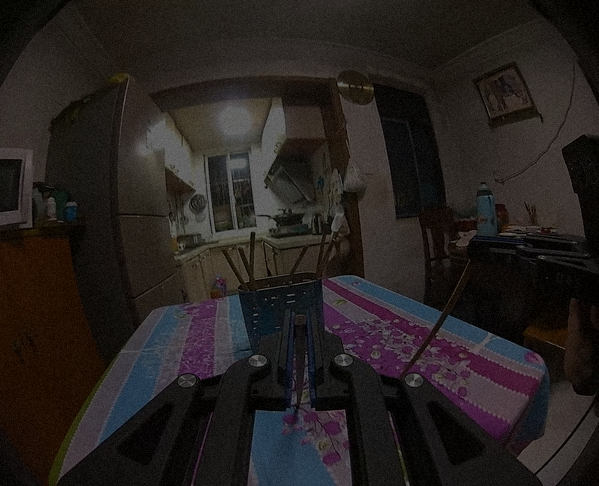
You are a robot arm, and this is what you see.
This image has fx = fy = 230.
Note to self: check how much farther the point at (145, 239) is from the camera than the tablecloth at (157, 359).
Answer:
About 21.0 inches
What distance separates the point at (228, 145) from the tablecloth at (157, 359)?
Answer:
About 145.8 inches
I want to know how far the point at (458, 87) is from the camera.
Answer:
About 57.7 inches
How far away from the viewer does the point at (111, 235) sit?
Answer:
About 28.2 inches
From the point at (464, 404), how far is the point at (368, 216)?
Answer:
About 63.1 inches
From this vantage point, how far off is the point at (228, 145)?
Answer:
About 132.9 inches
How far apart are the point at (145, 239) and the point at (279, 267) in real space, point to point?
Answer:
About 49.1 inches
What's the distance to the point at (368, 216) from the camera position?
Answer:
About 66.6 inches
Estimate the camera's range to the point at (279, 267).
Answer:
About 79.7 inches
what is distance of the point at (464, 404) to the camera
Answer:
About 7.8 inches
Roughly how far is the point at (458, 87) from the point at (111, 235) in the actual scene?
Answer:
About 119.4 inches
